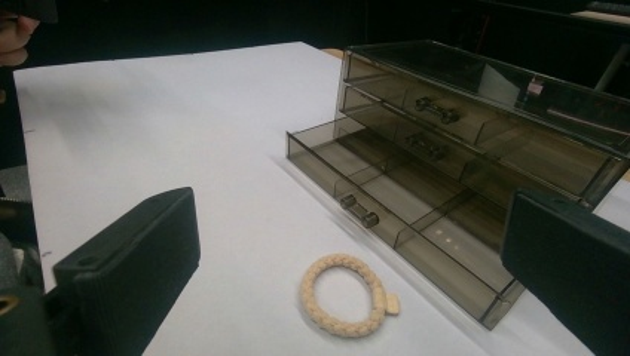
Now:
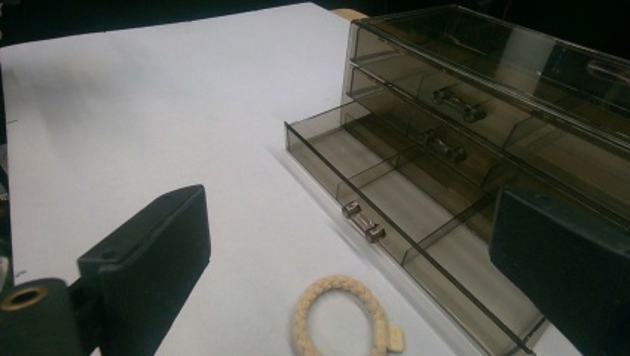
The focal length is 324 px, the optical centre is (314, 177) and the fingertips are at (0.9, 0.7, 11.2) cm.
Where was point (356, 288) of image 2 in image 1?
[355, 264]
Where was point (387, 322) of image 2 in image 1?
[383, 291]
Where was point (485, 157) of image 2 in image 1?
[461, 154]
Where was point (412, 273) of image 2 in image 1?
[403, 254]
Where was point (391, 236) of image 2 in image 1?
[384, 223]
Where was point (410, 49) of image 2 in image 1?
[396, 68]
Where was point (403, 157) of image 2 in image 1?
[391, 164]
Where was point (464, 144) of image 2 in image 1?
[442, 146]
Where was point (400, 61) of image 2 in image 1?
[388, 82]
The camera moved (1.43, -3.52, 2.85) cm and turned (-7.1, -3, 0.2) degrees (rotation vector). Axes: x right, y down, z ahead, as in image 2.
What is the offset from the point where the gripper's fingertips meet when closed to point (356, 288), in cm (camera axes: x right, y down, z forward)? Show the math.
Match in image 1: (355, 264)
Lens distortion: small
With the camera's turn undone = (355, 264) rotated by (7.1, 3, -0.2) degrees = (371, 222)
Disparity in y = 222 − 288 = -66 px
Pixels from centre = 222 − 177 = 45 px
Depth = (focal length × move down − pixels from centre × move ahead) / disparity = (324 × (-3.52) − 45 × 2.85) / (-66) = (-1140.48 − 128.25) / (-66) = -1268.73 / (-66) = 19.2 cm
Right of the camera = (x − centre x) × depth / focal length = (356 − 314) × 19.2 / 324 = 2.5 cm
Down from the camera = (y − centre y) × depth / focal length = (288 − 177) × 19.2 / 324 = 6.6 cm
From the fingertips = (right, down, depth) − fingertips = (2.5, 6.6, 19.2) − (0.9, 0.7, 11.2) = (1.6, 5.9, 8.0) cm
Would closing now pinch that exact spot? no
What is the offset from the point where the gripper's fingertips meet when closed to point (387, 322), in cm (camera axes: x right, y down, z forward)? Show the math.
Match in image 1: (383, 291)
Lens distortion: small
With the camera's turn undone = (383, 291) rotated by (7.1, 3, -0.2) degrees = (399, 248)
Disparity in y = 248 − 322 = -74 px
Pixels from centre = 248 − 177 = 71 px
Depth = (focal length × move down − pixels from centre × move ahead) / disparity = (324 × (-3.52) − 71 × 2.85) / (-74) = (-1140.48 − 202.35) / (-74) = -1342.83 / (-74) = 18.1 cm
Right of the camera = (x − centre x) × depth / focal length = (387 − 314) × 18.1 / 324 = 4.1 cm
Down from the camera = (y − centre y) × depth / focal length = (322 − 177) × 18.1 / 324 = 8.1 cm
From the fingertips = (right, down, depth) − fingertips = (4.1, 8.1, 18.1) − (0.9, 0.7, 11.2) = (3.2, 7.4, 6.9) cm
Would closing now pinch that exact spot? no
